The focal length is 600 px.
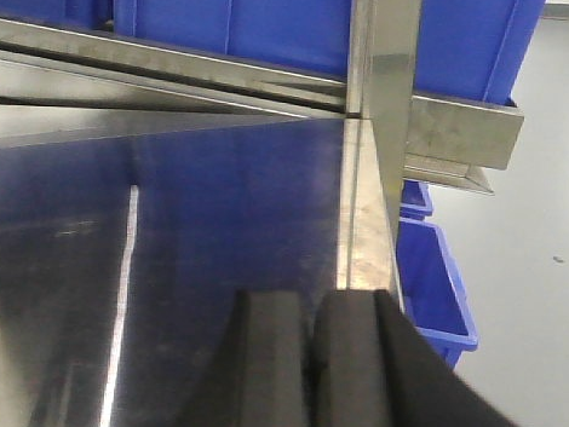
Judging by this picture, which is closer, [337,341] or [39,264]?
[337,341]

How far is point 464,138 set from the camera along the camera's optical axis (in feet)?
2.190

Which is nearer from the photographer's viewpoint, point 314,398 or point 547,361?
point 314,398

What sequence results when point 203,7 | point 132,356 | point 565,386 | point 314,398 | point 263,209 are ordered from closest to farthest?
point 314,398, point 132,356, point 263,209, point 203,7, point 565,386

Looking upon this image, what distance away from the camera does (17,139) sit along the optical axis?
53.2 cm

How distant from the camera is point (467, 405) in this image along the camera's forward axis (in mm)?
79

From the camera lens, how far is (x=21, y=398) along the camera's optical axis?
0.272 metres

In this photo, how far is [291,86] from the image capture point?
0.622m

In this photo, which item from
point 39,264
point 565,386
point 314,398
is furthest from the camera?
point 565,386

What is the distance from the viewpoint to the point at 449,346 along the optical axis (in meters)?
1.026

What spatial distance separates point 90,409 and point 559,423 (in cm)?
143.2

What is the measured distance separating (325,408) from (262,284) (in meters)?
0.261

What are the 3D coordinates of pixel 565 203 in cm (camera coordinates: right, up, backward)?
(116.1, 4.0, -244.0)

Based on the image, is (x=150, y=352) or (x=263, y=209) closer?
(x=150, y=352)

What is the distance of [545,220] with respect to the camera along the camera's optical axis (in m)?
2.316

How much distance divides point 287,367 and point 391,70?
19.98 inches

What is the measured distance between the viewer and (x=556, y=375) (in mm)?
1571

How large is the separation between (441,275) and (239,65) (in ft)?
2.619

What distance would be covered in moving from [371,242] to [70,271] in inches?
7.23

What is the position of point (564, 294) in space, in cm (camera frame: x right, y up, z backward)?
(88.3, -25.5, -188.5)

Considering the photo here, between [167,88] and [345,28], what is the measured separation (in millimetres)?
196

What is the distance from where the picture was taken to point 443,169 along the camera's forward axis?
27.53 inches

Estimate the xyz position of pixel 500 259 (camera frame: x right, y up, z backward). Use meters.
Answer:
(0.747, -0.159, -2.065)
